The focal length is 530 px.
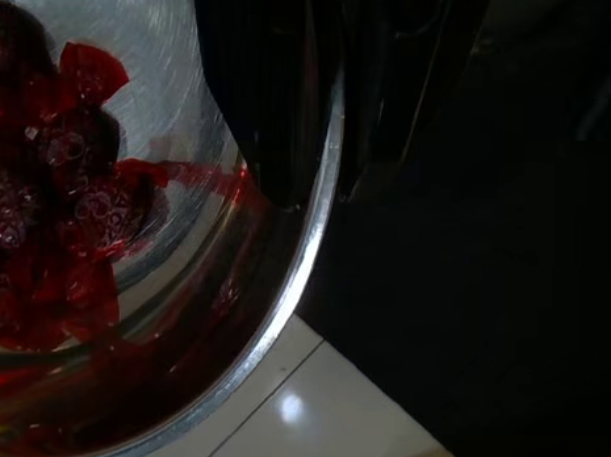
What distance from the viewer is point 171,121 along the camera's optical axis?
137 mm

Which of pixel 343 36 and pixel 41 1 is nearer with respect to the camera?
pixel 343 36

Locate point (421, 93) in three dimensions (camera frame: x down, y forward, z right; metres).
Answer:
(-0.019, 0.075, 0.016)

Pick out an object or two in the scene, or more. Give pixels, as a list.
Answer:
- metal bowl [245,311]

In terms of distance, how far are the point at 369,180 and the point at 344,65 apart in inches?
0.91

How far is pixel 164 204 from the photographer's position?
0.141 metres

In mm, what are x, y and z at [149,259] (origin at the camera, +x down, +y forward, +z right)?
(8, 141, -42)

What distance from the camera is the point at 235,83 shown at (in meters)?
0.075

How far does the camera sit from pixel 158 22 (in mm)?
140

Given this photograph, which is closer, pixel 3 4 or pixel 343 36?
pixel 343 36

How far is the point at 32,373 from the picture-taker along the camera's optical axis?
14.6 cm

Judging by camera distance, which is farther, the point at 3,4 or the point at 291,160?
the point at 3,4

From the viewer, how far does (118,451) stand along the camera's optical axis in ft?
0.360

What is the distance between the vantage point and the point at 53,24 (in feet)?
0.468

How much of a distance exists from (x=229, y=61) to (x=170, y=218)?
2.94 inches

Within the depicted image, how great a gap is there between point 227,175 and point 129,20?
4.6cm

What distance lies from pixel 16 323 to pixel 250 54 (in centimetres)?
12.5

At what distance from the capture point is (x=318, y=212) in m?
0.089
